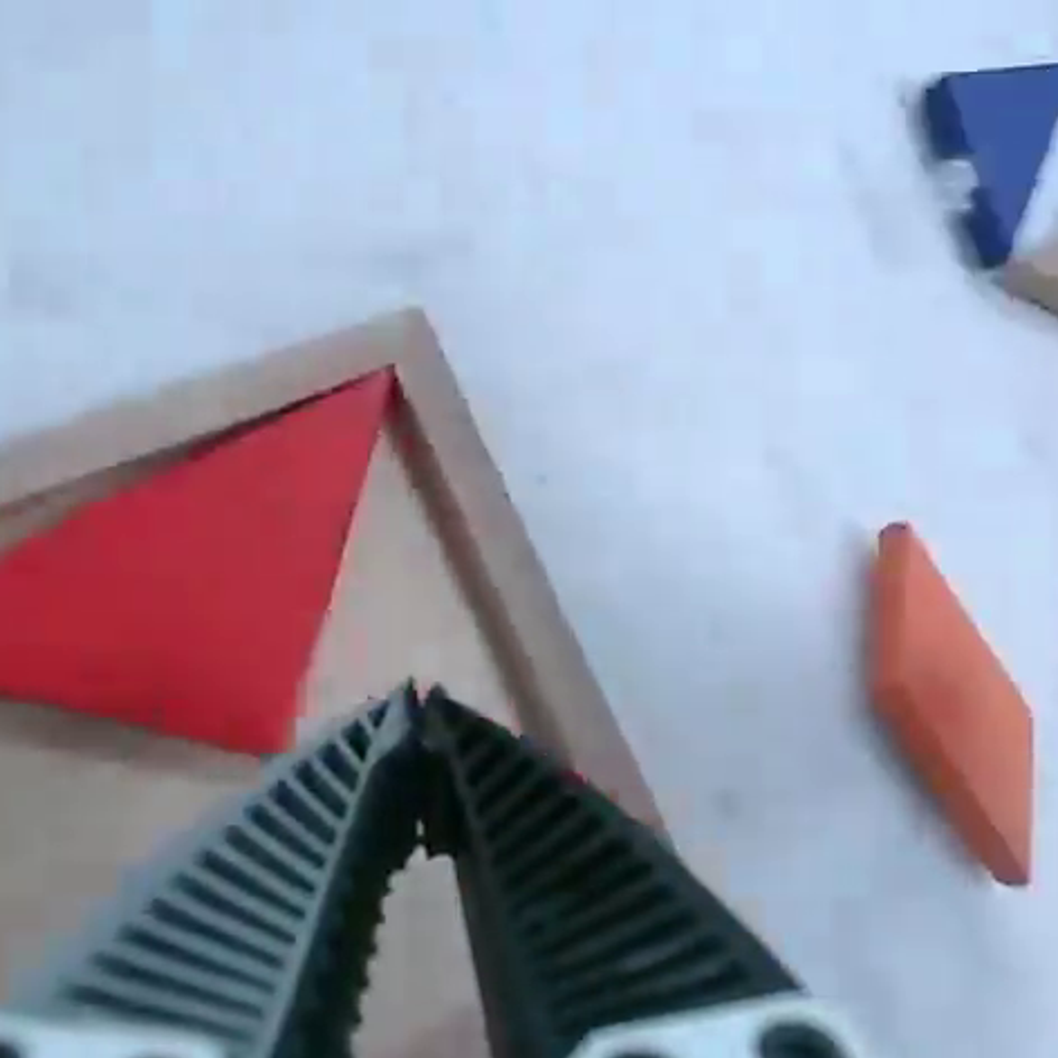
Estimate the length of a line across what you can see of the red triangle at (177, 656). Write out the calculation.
Real size ≈ 4.0 cm
Opposite edges: (98, 501), (223, 746)
Size in the image = sqrt((223 - 98)^2 + (746 - 501)^2) = 275 px
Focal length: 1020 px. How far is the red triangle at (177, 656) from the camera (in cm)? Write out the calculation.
Depth = focal length * real size / size in the image = 1020 * 4.0 / 275 = 14.8 cm
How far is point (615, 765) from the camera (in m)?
0.170
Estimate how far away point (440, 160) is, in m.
0.184
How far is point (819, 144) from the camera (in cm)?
20.6
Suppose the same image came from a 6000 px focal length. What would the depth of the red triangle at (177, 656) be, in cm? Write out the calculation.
Depth = focal length * real size / size in the image = 6000 * 4.0 / 275 = 87.3 cm
